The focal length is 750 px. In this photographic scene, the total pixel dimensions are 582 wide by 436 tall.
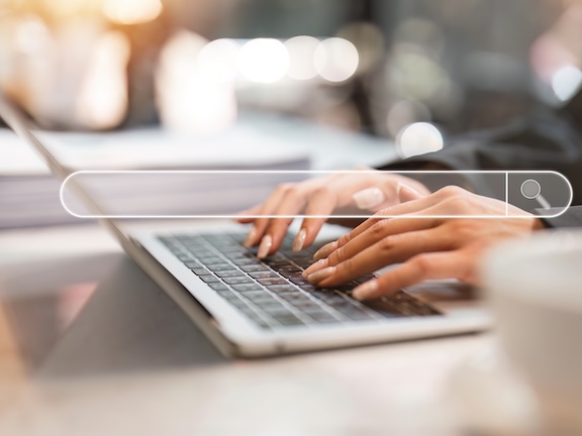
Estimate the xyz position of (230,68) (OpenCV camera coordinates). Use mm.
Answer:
(-180, -451, 2277)

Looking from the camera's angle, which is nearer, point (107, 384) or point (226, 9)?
point (107, 384)

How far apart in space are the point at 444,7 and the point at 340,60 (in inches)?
15.7

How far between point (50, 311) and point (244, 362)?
0.18 m

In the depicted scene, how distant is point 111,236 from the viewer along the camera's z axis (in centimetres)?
71

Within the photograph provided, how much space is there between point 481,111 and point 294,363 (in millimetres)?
1911

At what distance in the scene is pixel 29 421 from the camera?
0.34 metres

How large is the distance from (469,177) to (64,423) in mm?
273

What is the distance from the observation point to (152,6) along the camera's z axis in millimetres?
1679

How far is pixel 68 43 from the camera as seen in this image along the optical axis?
1024mm

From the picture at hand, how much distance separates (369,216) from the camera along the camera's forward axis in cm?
48

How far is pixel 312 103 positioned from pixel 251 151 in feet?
4.43

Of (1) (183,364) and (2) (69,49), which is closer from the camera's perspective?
(1) (183,364)

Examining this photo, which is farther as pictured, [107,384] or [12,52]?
[12,52]

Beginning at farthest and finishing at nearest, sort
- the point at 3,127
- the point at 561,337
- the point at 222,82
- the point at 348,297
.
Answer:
the point at 222,82
the point at 3,127
the point at 348,297
the point at 561,337

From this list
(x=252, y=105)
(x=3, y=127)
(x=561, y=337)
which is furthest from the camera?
(x=252, y=105)

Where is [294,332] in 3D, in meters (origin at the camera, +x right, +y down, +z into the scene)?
(0.00, 0.06, 0.39)

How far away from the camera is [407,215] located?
1.54 ft

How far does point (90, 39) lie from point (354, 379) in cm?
81

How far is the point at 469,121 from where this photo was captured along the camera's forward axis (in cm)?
218

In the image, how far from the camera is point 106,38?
1079 mm

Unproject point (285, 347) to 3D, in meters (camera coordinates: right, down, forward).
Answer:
(0.00, 0.07, 0.39)

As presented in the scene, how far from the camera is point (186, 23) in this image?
8.14ft
